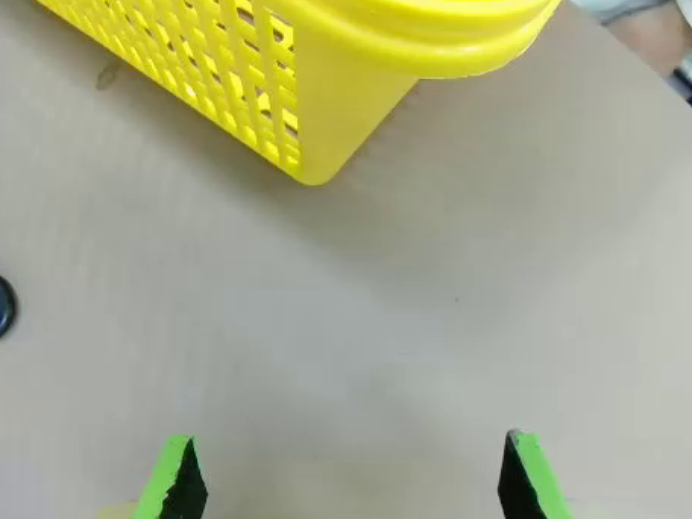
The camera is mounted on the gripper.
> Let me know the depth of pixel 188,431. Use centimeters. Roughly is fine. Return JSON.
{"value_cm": 23}
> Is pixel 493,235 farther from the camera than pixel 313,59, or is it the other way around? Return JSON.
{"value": "pixel 493,235"}
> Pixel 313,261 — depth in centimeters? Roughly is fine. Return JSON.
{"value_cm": 26}
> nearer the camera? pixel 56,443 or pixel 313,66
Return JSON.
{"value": "pixel 313,66"}
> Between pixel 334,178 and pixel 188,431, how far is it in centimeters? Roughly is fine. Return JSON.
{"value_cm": 14}
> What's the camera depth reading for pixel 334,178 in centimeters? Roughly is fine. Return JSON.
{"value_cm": 27}
